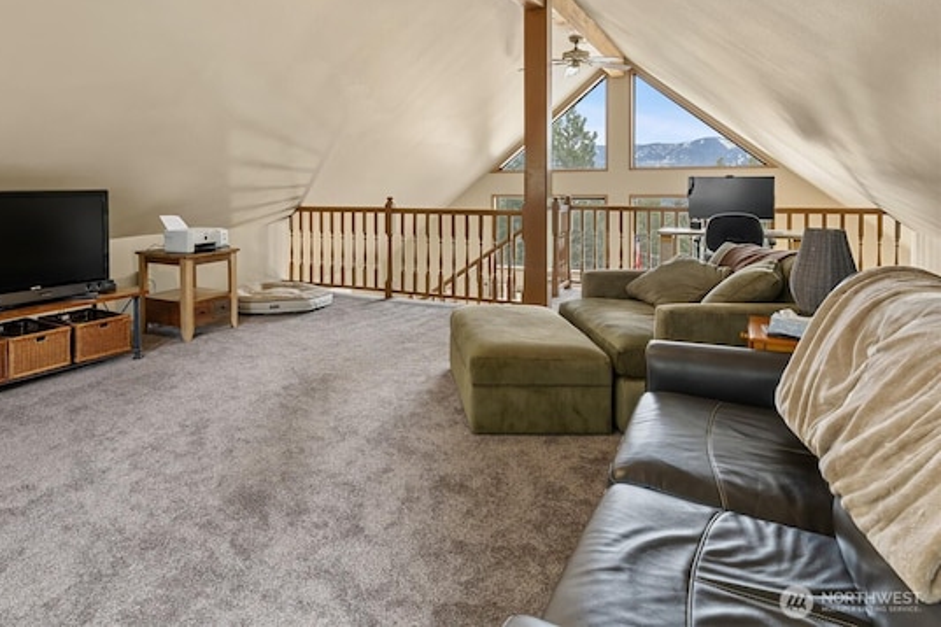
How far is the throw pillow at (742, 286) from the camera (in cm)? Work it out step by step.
Opposite edges: (705, 295), (782, 291)
True span ≈ 34.3 cm
Span in pixels = √((782 − 705)² + (295 − 291)²) = 77 px
Focal length ≈ 650 px
Distance from the camera = focal length × true span ÷ span in pixels = 650 × 34.3 ÷ 77 = 289.5 cm
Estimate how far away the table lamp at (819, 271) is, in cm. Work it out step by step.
Opposite edges: (811, 228), (811, 315)
True span ≈ 31.3 cm
Span in pixels = 315 − 228 = 87 px
Distance from the camera = focal length × true span ÷ span in pixels = 650 × 31.3 ÷ 87 = 233.9 cm
